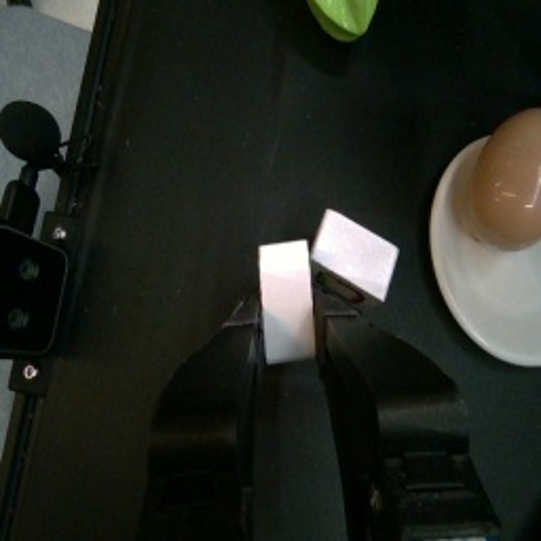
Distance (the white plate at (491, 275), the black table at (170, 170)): 21cm
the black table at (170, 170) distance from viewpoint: 21cm
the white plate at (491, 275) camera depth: 20cm
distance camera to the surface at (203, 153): 22cm
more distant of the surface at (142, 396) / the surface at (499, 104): The surface at (499, 104)
